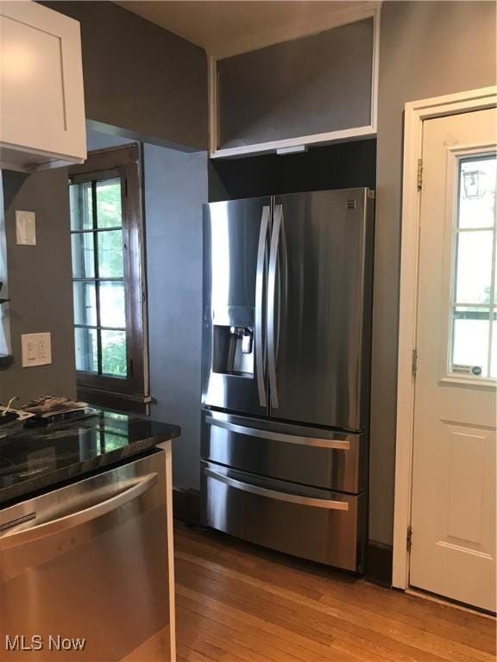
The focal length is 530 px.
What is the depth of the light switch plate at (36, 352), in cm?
209.2
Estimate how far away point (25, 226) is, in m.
2.037
